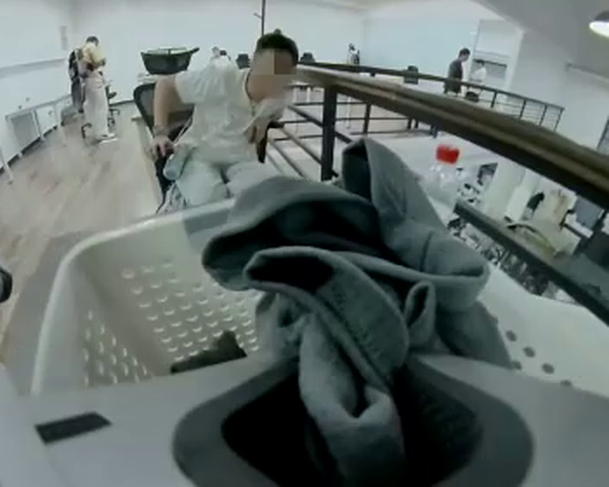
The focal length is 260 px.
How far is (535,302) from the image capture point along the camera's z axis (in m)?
0.12

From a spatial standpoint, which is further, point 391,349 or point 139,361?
point 139,361

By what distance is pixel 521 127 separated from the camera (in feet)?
1.12

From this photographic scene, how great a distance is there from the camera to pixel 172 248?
0.647 feet

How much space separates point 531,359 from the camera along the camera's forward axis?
0.12 meters

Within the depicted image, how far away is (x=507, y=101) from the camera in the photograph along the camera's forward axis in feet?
11.17

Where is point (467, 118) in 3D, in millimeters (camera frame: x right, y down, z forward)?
(329, -257, 433)

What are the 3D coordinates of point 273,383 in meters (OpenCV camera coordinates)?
(-0.011, 0.046, 0.083)

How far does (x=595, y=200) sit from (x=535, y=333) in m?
0.36

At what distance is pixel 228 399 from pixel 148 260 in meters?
0.16

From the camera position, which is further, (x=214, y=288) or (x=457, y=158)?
(x=457, y=158)

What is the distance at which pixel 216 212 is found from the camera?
200mm

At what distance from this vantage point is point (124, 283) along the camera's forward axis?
7.53 inches

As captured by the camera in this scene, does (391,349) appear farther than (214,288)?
No

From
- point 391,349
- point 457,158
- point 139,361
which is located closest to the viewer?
point 391,349

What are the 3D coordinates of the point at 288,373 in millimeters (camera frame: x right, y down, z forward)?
(-7, 46, 91)

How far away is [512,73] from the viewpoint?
3.08m

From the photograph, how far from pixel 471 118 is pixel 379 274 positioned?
522 mm

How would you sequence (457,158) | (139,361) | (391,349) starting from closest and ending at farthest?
(391,349) → (139,361) → (457,158)

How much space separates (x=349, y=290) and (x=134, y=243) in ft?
0.54

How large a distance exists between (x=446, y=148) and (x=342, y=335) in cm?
31.7

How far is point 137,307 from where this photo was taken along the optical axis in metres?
0.21

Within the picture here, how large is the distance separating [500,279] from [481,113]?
452 millimetres
